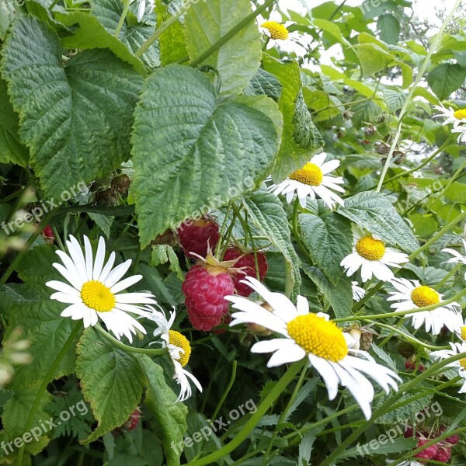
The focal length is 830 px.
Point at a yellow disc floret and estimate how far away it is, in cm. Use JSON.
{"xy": [318, 337], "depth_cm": 22.6}
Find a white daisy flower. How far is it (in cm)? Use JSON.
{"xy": [311, 343], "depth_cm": 22.4}
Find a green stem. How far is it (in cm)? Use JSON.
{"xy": [46, 383], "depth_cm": 25.5}
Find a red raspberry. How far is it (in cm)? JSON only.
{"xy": [206, 295], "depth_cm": 26.3}
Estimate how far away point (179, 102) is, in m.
0.22
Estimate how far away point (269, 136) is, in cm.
22.9
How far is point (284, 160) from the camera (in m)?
0.27
